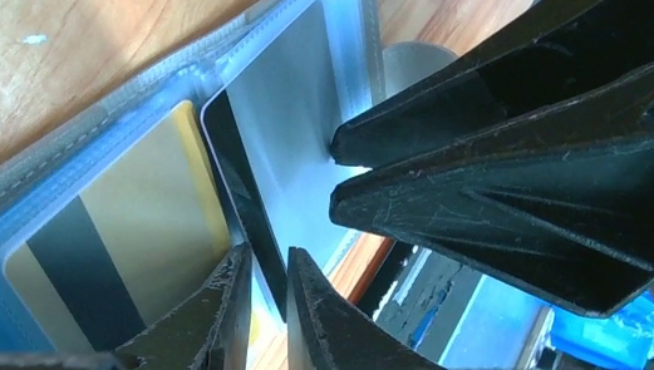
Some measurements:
Operator: What's the z-distance of the surface at (384, 269) from the camera (centimetres)? Roughly is fine.
Robot: Around 27 centimetres.
Operator: In the actual world, the surface at (15, 182) is how far from the surface at (384, 269) (centimetres)? Roughly is fine.
Robot: Around 20 centimetres.
Operator: Tell me the depth offset from the surface at (15, 182) to the surface at (586, 251). Answer in centimetres. Roughly is fine.
Robot: Around 6 centimetres.
Operator: How far does the surface at (128, 275) sit from the surface at (1, 26) (centimetres)? Roughly is fine.
Robot: Around 6 centimetres.
Operator: As seen in the photo, which lies farther from the camera: the surface at (478, 227) or the surface at (1, 26)?
Robot: The surface at (478, 227).
Operator: So how far away from us is the surface at (128, 275) in this picture (centimetres)? Roughly is fine.
Robot: Around 11 centimetres.
Operator: Report the depth value at the surface at (101, 68). Answer in centimetres. Roughly is fine.
Robot: Around 11 centimetres.
